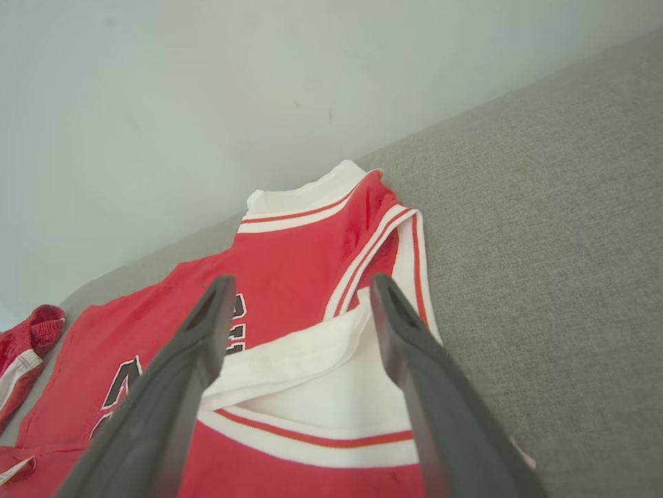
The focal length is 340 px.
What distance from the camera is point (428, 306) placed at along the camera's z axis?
0.603 ft

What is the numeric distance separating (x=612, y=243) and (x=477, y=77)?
1.050 feet

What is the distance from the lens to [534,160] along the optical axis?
219 millimetres

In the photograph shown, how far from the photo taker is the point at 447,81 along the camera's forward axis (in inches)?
16.30

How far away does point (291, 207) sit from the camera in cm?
30.3

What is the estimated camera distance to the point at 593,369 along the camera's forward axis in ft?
0.443

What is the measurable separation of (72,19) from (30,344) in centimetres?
39.8

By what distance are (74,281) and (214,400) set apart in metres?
0.795

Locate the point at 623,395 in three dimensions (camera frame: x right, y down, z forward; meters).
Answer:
(0.107, 0.053, 0.126)

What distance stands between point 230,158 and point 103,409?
365mm

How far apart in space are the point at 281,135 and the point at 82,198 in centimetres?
39.9

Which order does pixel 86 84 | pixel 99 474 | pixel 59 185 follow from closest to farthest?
pixel 99 474 → pixel 86 84 → pixel 59 185

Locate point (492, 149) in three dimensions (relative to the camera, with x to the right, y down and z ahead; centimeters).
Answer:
(11.5, -7.1, 24.6)

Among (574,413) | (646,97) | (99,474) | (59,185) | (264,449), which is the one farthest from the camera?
(59,185)

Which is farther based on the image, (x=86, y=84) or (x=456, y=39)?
(x=86, y=84)

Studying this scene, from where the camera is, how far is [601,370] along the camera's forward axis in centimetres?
13.4

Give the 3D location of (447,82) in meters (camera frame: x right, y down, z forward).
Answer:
(0.140, -0.201, 0.414)

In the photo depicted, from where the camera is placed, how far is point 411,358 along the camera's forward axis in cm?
7.8

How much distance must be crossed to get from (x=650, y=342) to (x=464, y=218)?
10.7 cm

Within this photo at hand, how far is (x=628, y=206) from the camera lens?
16.9 centimetres

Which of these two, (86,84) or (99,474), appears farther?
(86,84)

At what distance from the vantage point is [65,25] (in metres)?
0.387

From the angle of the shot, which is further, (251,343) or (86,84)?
(86,84)
